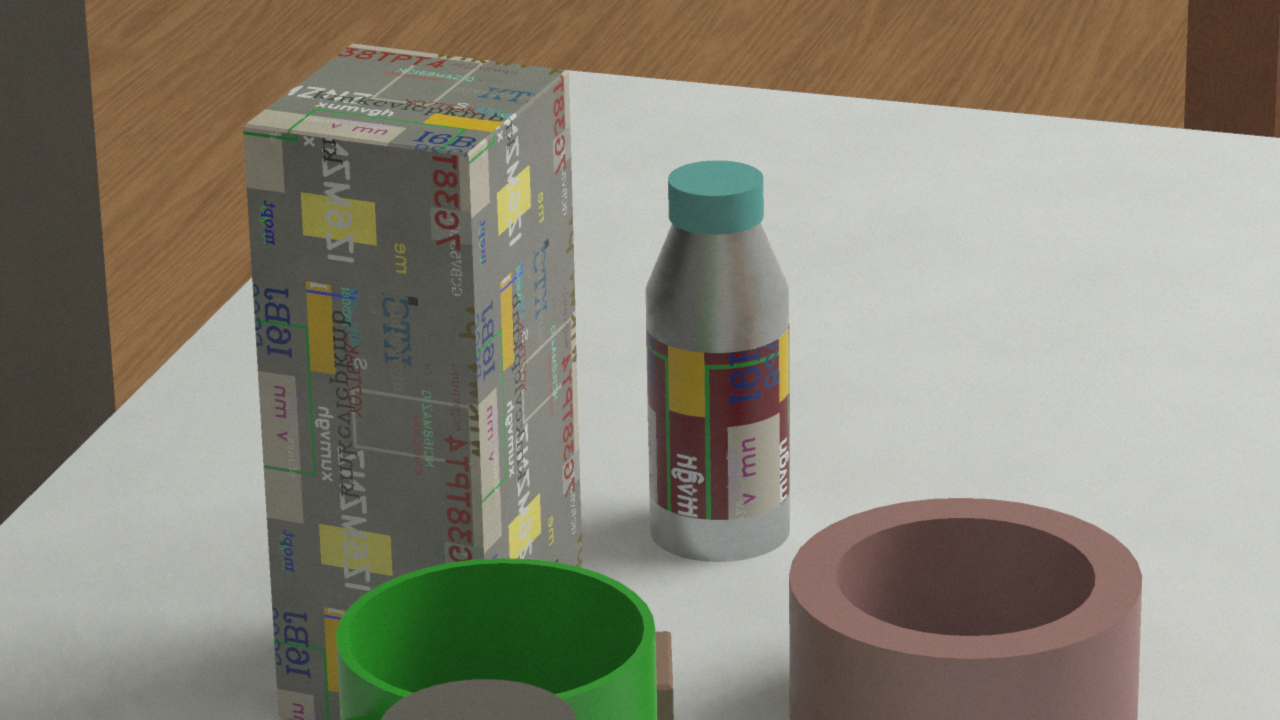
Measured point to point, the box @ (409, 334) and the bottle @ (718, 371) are 0.16 meters apart.
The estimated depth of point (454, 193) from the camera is 1.19 meters.
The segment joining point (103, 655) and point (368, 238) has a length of 0.19 meters.
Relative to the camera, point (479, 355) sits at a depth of 1.22 meters.
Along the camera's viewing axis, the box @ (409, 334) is 1.22 meters out.
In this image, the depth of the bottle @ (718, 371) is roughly 1.35 meters.
